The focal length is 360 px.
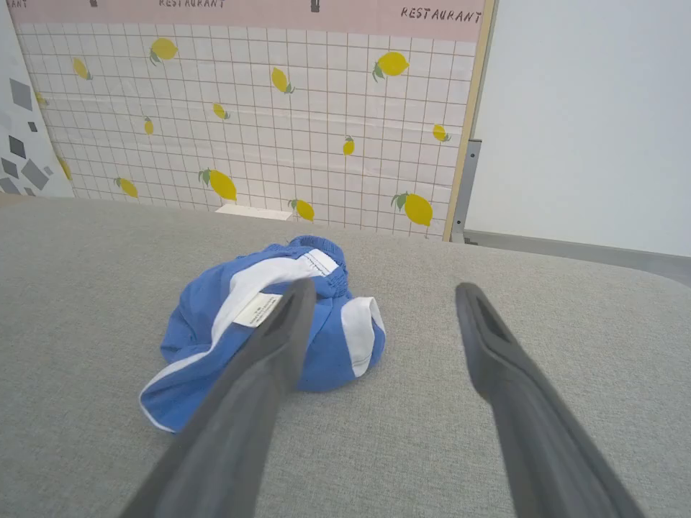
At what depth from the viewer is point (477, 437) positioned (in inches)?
9.43

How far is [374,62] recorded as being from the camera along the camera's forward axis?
0.834 meters

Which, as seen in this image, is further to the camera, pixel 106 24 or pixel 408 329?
pixel 106 24

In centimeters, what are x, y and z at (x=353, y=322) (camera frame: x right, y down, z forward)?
(0.7, 4.5, 25.2)

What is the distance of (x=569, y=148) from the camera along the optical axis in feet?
3.215

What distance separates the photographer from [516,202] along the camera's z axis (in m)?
1.097

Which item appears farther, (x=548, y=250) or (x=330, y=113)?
(x=548, y=250)

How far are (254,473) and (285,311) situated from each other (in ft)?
0.128

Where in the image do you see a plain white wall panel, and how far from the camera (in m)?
[631, 122], 0.908 m

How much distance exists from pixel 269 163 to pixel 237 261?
0.819 m

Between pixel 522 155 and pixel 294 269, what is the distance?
99.8 centimetres

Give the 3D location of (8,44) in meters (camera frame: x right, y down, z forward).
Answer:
(-0.968, -0.617, 1.031)

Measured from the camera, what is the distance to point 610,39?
82.8 cm

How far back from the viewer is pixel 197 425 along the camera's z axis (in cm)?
6.6

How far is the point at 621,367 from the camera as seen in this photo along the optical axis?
29.4cm

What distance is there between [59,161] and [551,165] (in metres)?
1.568

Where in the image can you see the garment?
(213, 368)

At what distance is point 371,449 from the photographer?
9.33 inches

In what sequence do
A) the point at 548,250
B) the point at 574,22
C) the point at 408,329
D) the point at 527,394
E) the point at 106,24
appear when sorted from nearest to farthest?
1. the point at 527,394
2. the point at 408,329
3. the point at 574,22
4. the point at 106,24
5. the point at 548,250
